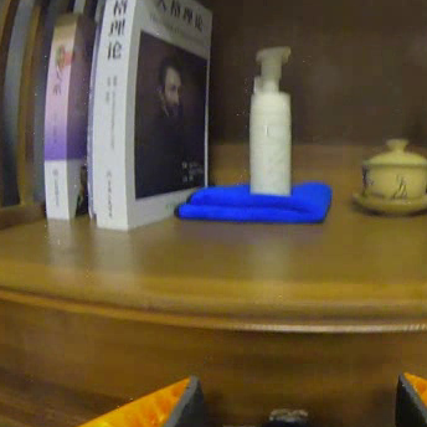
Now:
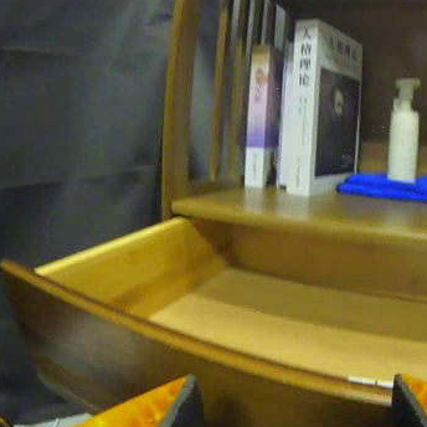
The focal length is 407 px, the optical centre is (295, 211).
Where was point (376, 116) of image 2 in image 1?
[232, 105]
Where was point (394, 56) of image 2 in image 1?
[255, 27]
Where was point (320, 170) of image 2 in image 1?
[145, 187]
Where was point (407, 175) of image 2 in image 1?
[279, 185]
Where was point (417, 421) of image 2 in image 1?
on the gripper
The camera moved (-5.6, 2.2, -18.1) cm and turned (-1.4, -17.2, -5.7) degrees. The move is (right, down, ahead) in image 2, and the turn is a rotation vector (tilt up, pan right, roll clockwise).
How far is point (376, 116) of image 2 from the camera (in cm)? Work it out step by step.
Match in image 1: (232, 105)
Lens distortion: too large to triangulate
Depth ≈ 67.6 cm
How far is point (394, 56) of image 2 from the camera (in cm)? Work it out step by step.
Match in image 1: (255, 27)
Lens distortion: too large to triangulate
Depth ≈ 64.4 cm
